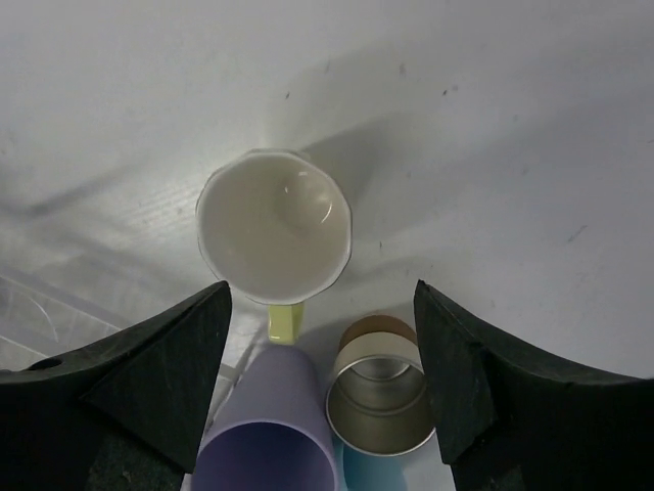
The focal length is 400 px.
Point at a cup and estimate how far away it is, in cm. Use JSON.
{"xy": [273, 217], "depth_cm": 31.7}
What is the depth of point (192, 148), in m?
0.317
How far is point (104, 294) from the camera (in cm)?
35.4
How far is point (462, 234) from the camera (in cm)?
31.7
